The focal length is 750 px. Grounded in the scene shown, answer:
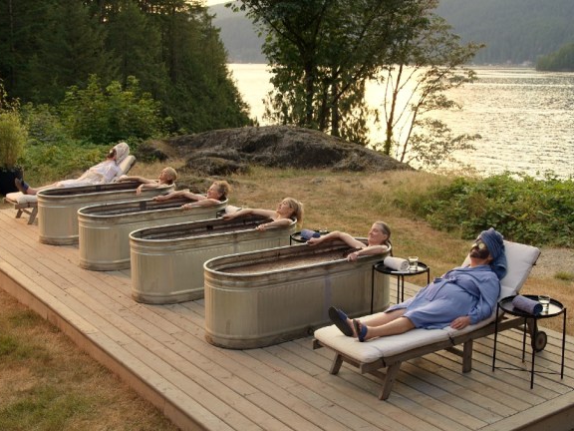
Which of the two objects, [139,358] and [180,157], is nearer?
[139,358]

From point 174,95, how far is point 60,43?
16.6m

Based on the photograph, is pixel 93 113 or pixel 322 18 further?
pixel 322 18

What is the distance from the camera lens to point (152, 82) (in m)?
51.7

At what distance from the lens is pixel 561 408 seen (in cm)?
539

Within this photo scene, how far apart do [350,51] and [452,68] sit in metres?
10.7

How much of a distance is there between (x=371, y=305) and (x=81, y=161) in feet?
41.9

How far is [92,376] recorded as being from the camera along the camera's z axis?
6363 millimetres

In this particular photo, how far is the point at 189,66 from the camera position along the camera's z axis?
195 feet

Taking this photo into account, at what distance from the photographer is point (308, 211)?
570 inches

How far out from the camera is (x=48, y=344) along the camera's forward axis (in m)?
7.08

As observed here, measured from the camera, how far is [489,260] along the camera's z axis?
650 cm

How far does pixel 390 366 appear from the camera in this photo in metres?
5.49

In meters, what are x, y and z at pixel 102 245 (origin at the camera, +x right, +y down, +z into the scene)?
(-2.19, 0.36, 8.84)

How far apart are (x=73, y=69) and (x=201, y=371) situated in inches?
1528

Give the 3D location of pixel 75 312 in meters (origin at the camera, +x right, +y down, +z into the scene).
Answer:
(-2.10, 0.97, 7.40)

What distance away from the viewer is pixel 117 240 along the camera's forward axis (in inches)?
349

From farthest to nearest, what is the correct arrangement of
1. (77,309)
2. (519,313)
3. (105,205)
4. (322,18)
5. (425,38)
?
(425,38) > (322,18) > (105,205) > (77,309) > (519,313)

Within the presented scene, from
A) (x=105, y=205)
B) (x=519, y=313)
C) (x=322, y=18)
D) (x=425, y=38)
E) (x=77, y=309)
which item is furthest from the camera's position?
(x=425, y=38)

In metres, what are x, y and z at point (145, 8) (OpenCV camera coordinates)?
(-10.71, -15.70, 56.67)

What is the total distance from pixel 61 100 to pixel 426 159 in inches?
765

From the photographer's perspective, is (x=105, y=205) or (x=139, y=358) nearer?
(x=139, y=358)

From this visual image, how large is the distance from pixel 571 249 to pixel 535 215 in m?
1.38
